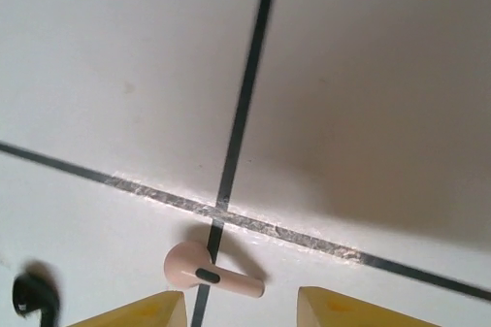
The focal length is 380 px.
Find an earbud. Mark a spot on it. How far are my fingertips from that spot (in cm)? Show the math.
Where the fingertips would meet: pixel (240, 309), depth ≈ 9.3 cm
Earbud: pixel (32, 292), depth ≈ 14.7 cm
Forward = object depth - fingertip depth = 14.7 - 9.3 = 5.4 cm
Right of the fingertips ≈ -7.9 cm
Down from the fingertips ≈ 1.4 cm
Straight-line distance = √(forward² + right² + down²) = √(5.4² + (-7.9)² + 1.4²) = 9.7 cm
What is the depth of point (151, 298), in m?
0.09
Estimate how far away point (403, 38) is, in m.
0.09
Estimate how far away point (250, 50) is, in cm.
10.3
